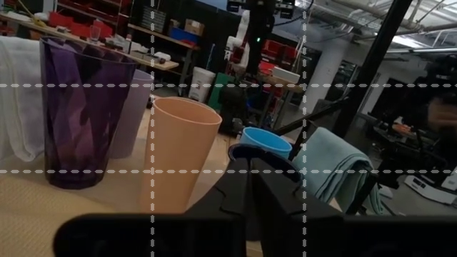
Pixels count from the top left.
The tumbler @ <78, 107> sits ten inches from the camera.
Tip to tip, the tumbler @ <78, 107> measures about seven inches.
